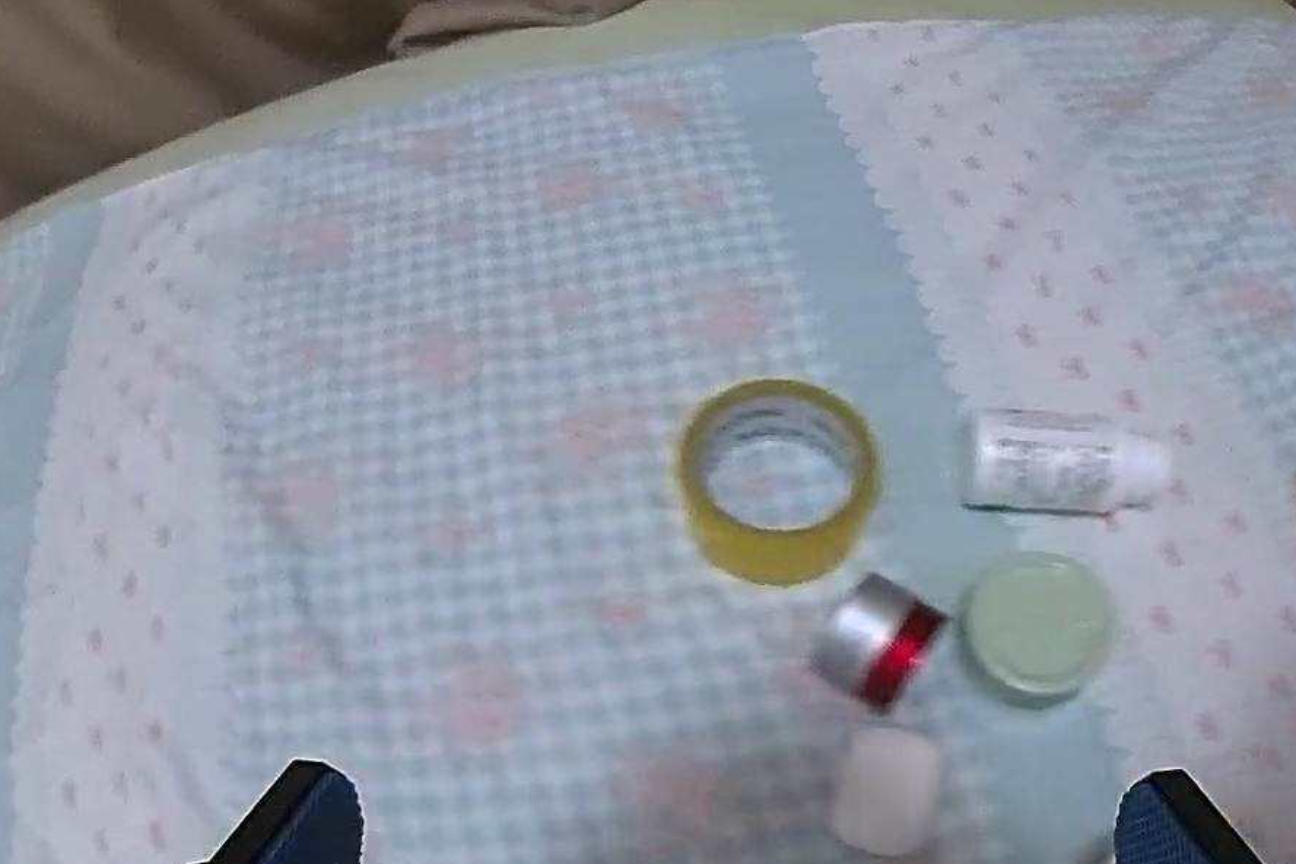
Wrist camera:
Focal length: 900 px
<question>Which way, leftward or rightward in the camera's view, must the yellow tape roll be slid to knock into the white pill bottle at column 1020, row 459?
[A] rightward
[B] leftward</question>
<answer>[A] rightward</answer>
<question>Should I advise someone starting from the white pill bottle at column 1020, row 459 to search to the right in the image for the yellow tape roll?
[A] yes
[B] no</question>
<answer>[B] no</answer>
